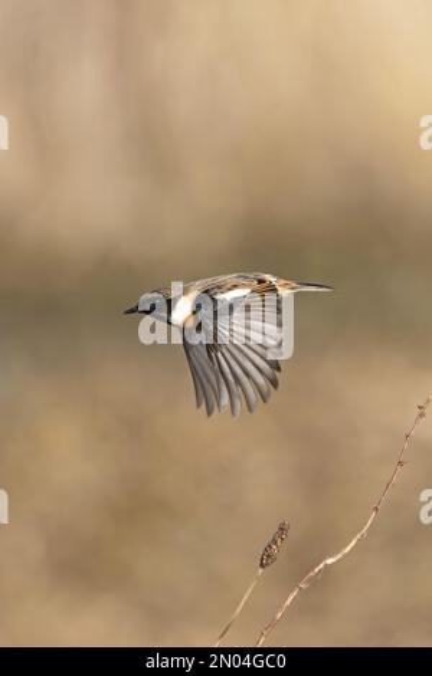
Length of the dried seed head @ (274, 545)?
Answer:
Roughly 2.6 centimetres.
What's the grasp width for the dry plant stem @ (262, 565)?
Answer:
Roughly 0.2 centimetres.
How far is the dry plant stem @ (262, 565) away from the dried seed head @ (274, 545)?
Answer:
Roughly 2.8 centimetres.
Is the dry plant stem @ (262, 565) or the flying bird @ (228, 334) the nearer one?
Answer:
The dry plant stem.
